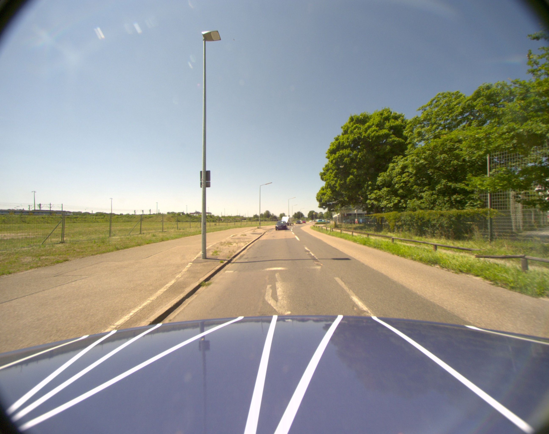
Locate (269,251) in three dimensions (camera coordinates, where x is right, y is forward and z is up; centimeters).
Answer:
(-33, 1007, -170)

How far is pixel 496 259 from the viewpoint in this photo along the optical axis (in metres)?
6.77

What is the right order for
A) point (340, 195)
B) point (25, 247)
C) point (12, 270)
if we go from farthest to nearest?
point (340, 195)
point (25, 247)
point (12, 270)

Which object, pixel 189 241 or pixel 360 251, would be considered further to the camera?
pixel 189 241

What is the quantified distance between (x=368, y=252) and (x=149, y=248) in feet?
37.3

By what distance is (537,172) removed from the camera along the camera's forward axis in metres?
7.51

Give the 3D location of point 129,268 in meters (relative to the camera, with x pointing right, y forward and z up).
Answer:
(-4.92, 6.48, -1.64)

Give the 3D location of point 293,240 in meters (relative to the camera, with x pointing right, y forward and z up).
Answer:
(1.33, 14.40, -1.58)

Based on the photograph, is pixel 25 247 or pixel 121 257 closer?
pixel 121 257

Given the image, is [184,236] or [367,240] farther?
[184,236]

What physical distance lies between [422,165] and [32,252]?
24.8 m

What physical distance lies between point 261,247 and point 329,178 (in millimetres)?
16815

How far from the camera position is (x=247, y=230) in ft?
91.0

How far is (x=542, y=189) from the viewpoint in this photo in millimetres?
8487

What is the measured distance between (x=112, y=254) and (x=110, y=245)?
380cm

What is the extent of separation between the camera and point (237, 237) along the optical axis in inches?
714

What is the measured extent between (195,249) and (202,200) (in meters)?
4.24

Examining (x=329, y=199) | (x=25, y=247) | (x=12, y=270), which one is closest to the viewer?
(x=12, y=270)

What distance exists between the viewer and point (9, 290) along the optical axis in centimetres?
447

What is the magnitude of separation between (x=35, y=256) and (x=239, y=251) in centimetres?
862

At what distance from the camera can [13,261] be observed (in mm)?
7292

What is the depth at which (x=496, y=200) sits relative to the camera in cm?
1384

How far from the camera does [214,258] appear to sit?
825cm
